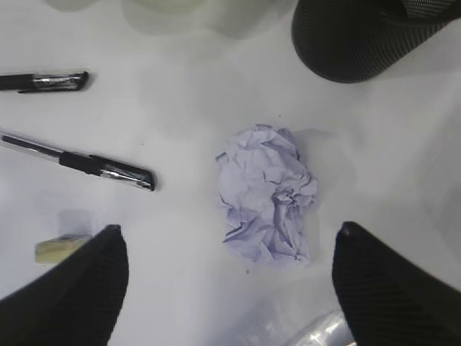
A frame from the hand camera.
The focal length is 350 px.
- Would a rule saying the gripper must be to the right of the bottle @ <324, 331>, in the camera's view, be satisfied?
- No.
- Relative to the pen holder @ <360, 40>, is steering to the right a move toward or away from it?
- Toward.
